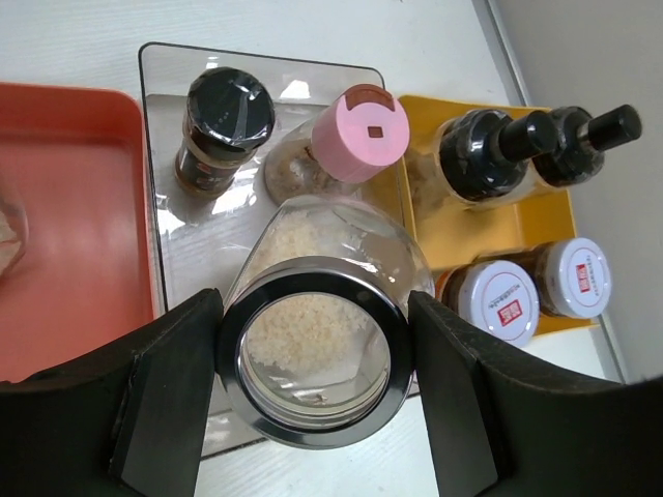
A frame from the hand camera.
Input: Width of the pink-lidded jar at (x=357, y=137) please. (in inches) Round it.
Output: 2 in
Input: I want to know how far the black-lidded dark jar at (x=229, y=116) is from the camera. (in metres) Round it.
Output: 0.18 m
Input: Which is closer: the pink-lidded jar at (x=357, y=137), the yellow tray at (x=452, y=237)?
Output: the pink-lidded jar
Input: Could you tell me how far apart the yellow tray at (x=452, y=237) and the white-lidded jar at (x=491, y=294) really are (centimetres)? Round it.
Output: 12 cm
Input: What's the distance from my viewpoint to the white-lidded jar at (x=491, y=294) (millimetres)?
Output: 256 mm
